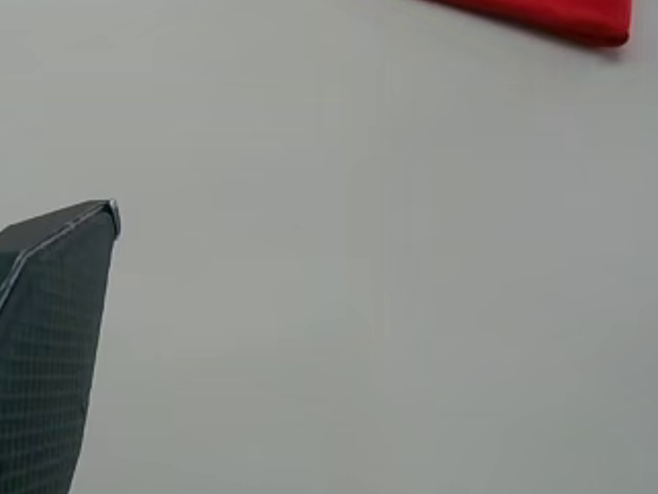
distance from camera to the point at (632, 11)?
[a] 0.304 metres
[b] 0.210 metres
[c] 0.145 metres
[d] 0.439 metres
d
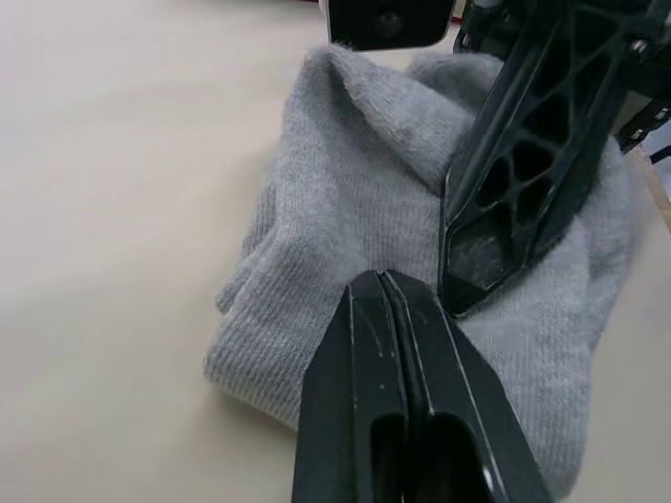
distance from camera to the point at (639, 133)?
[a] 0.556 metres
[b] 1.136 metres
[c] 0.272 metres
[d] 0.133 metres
d
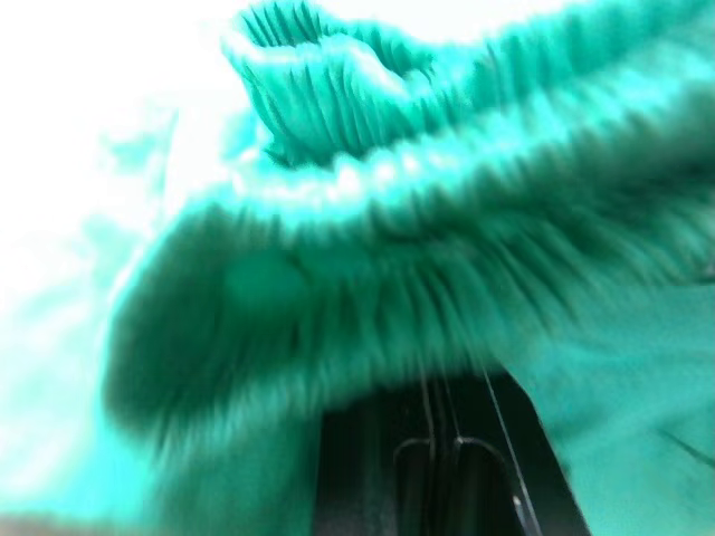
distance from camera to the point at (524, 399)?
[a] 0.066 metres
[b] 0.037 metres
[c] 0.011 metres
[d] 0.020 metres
a
